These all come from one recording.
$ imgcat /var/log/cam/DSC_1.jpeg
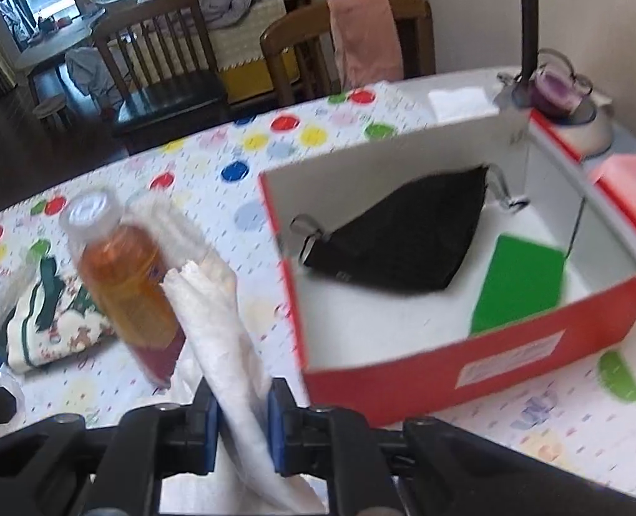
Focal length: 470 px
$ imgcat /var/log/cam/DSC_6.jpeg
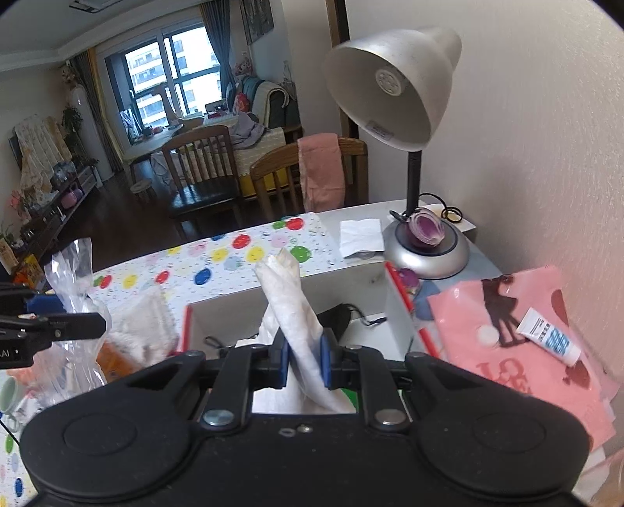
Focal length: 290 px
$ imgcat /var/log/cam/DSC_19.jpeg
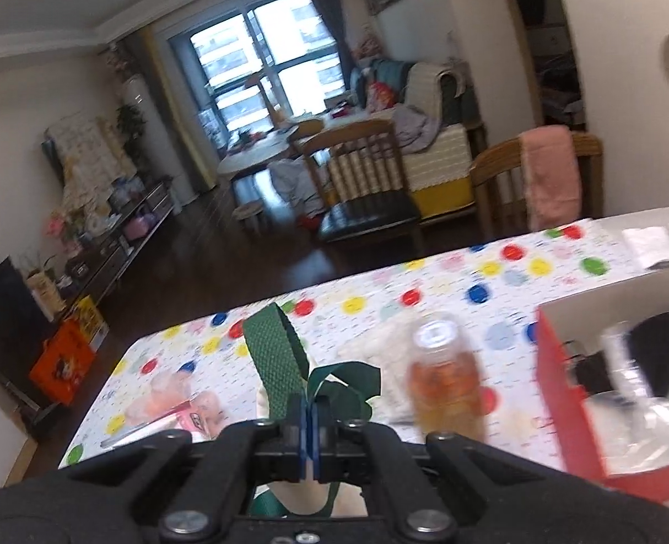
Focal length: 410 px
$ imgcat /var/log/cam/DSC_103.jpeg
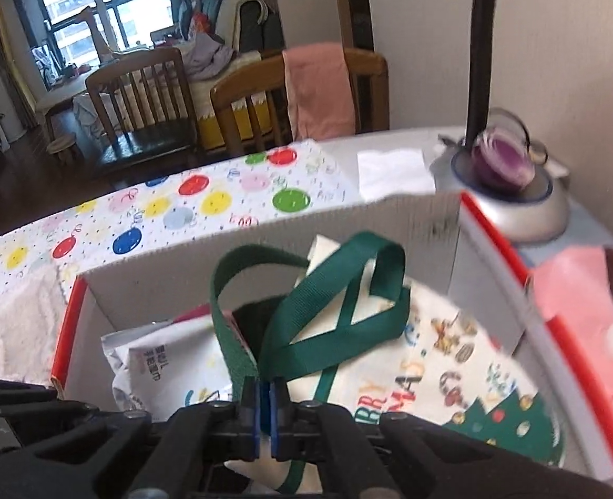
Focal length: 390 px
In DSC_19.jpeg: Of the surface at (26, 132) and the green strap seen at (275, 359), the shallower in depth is the green strap seen at (275, 359).
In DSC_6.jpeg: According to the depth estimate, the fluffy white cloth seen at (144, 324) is 46 centimetres from the camera.
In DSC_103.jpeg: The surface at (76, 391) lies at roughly 18 centimetres from the camera.
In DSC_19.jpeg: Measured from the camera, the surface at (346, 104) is 401 centimetres away.
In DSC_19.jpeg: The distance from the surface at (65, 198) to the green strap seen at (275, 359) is 349 centimetres.
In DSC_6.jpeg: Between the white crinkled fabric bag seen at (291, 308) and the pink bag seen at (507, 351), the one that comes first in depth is the white crinkled fabric bag.
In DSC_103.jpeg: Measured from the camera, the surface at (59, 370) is 17 centimetres away.
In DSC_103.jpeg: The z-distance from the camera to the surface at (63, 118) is 280 centimetres.
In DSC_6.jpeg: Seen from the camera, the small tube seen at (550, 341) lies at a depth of 30 centimetres.
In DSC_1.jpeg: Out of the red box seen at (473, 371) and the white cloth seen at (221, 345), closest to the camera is the white cloth.
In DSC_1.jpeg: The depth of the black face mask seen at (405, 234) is 37 centimetres.
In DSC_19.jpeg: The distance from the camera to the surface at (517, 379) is 43 centimetres.
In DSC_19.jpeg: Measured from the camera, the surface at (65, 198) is 283 centimetres away.
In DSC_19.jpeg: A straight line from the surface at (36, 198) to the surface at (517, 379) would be 330 centimetres long.
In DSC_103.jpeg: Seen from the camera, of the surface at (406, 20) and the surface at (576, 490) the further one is the surface at (406, 20).
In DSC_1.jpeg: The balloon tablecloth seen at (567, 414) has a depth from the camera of 30 centimetres.
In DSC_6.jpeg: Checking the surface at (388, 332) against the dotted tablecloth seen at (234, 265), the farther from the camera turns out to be the dotted tablecloth seen at (234, 265).
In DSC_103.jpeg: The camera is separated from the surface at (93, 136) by 207 centimetres.
